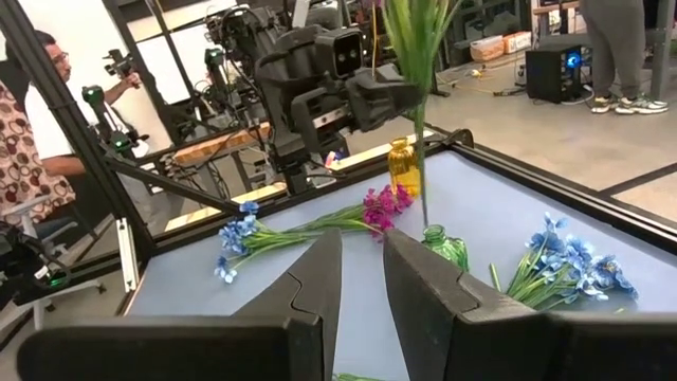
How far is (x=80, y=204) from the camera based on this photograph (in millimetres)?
3313

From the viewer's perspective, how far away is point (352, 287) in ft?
1.590

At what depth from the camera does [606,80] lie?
2703mm

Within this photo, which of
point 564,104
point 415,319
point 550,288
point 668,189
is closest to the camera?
point 415,319

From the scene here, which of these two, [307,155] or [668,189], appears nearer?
[307,155]

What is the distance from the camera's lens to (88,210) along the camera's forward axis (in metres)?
3.363

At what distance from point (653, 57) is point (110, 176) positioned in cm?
350.9

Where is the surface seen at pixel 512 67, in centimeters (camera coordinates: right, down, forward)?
(238.5, -163.1, 462.5)

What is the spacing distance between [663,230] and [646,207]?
65.97 inches

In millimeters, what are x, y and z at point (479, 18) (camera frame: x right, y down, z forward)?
(2210, -2611, 5265)

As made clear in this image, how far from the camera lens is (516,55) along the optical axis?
199.55 inches

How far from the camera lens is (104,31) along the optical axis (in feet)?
10.203

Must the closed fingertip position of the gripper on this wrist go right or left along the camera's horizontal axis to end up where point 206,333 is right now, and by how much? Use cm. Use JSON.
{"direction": "left", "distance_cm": 2.3}

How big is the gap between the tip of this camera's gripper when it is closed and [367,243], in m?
0.468

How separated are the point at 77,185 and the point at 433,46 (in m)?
3.986

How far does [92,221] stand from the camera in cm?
337.5

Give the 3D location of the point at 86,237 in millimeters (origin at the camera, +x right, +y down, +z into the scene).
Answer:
(-2365, 474, 3200)

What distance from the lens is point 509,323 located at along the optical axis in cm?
4.6

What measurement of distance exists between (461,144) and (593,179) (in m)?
1.683

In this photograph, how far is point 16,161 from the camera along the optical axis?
2.908 meters

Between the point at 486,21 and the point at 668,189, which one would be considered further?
the point at 486,21

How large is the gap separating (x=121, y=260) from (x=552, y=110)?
3.458m

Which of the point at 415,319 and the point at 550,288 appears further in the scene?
the point at 550,288

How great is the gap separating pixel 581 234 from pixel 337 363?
0.355 m

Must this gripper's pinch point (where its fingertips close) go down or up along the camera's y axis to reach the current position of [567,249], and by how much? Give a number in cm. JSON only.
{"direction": "down", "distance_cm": 5.2}

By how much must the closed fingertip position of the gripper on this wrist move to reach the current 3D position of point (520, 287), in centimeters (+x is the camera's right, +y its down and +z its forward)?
(19.2, 9.2, 26.6)

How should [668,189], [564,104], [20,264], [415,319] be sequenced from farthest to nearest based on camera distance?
[564,104] > [668,189] > [20,264] > [415,319]
